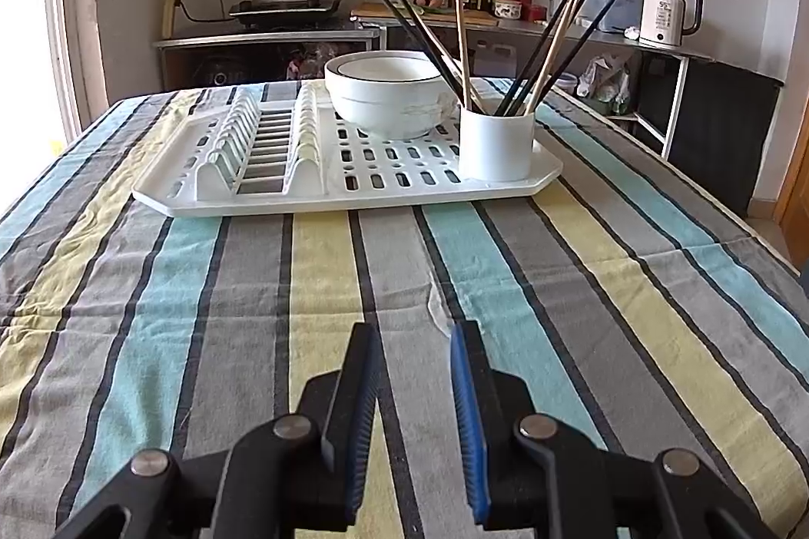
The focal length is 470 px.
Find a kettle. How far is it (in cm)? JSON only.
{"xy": [664, 10], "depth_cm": 126.2}
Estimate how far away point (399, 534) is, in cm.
15.8
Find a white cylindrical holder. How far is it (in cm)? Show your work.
Location: (497, 145)
Edge pixels: (459, 143), (531, 150)
Apparent span = √((531 − 459)² + (150 − 143)²) = 72 px
True span ≈ 6.4 cm
Distance = focal length × true span ÷ apparent span = 470 × 6.4 ÷ 72 = 41.8 cm
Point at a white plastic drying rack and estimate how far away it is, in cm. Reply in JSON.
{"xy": [241, 159], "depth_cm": 44.1}
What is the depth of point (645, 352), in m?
0.252
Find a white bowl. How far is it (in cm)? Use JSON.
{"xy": [390, 93], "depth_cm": 45.1}
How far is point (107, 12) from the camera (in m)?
1.033
